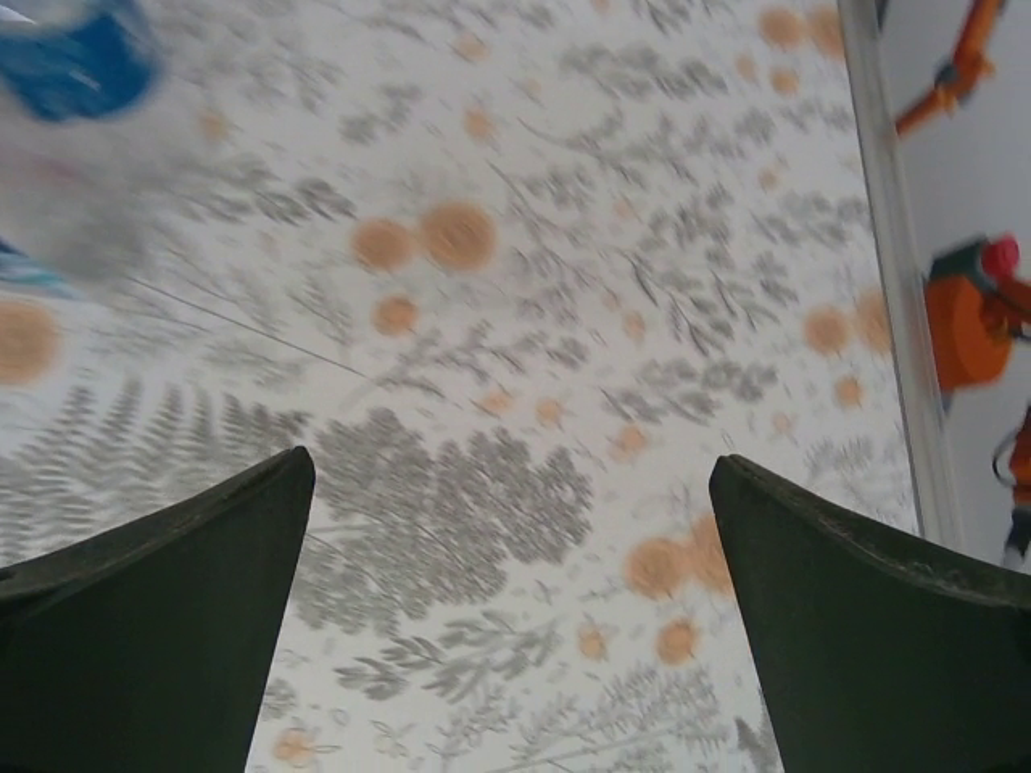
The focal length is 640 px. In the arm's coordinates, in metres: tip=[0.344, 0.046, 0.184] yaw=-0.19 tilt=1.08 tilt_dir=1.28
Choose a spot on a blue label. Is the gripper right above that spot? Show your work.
Blue label: at (87, 68)
Going straight down, the gripper lands at: (457, 490)
Gap right in the image ≈ -0.138 m
Gap up in the image ≈ 0.138 m
Image right, in the arm's axes = (cos(yaw), sin(yaw)) = (cos(-0.19), sin(-0.19)) = (0.982, -0.189)
Image up, in the arm's axes = (-sin(yaw), cos(yaw)) = (0.189, 0.982)
Move = gap right * image right + gap up * image up = -0.138 * (0.982, -0.189) + 0.138 * (0.189, 0.982) = (-0.109, 0.162) m
Goal = tip + move = (0.344, 0.046) + (-0.109, 0.162) = (0.235, 0.208) m
Distance to move = sqrt((-0.109)^2 + 0.162^2) = 0.195 m
Lined up (within 0.02 m)? 0.195 >= 0.02, so no
